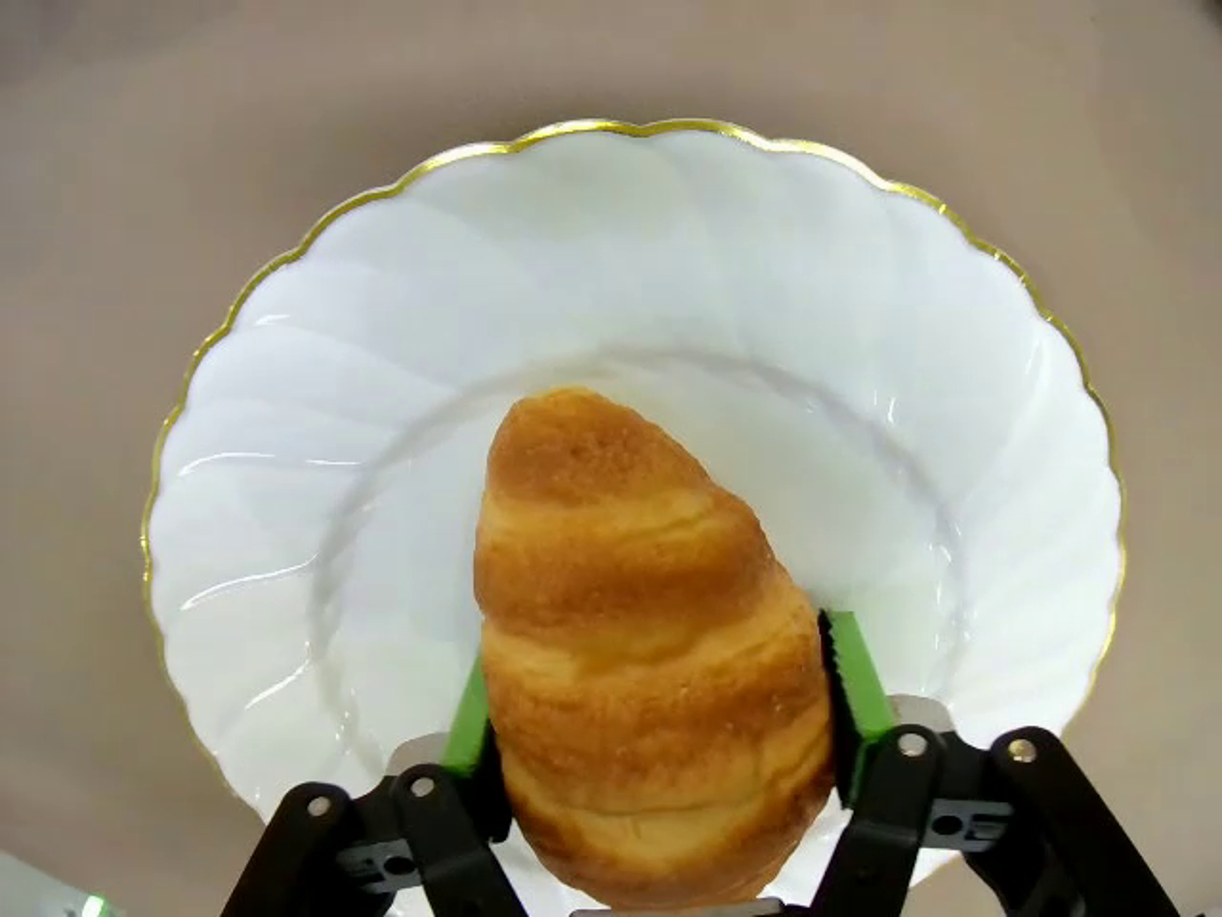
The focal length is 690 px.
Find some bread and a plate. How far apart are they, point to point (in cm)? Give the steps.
Bread: at (655, 679), depth ≈ 9.8 cm
Plate: at (854, 362), depth ≈ 11.5 cm
Gap across the image ≈ 6.1 cm
Depth gap = 11.5 - 9.8 = 1.7 cm
Total distance = √(gap across the image² + depth gap²) = √(6.1² + 1.7²) = 6.3 cm
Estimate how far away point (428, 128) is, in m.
0.111
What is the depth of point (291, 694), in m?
0.145
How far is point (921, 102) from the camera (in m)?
0.108
